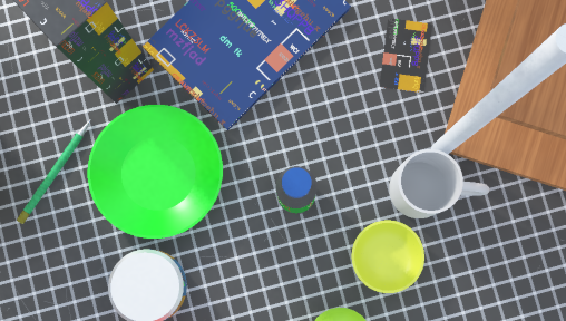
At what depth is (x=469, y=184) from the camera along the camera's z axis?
2.645 feet

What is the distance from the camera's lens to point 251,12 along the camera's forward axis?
0.900m

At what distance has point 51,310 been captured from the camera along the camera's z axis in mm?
862

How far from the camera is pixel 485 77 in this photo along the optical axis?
0.882 metres

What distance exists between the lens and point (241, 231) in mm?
872

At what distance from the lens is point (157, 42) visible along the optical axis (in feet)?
2.940

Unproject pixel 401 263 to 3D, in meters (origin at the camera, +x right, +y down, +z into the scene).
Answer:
(0.138, 0.120, 0.859)

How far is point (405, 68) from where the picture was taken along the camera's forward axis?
0.897m

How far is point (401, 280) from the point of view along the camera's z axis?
85.0cm

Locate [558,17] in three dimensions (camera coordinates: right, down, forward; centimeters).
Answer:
(25.1, -13.0, 67.8)

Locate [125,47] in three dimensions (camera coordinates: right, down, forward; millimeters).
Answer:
(-165, -118, 787)

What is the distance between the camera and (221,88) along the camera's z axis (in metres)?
0.887
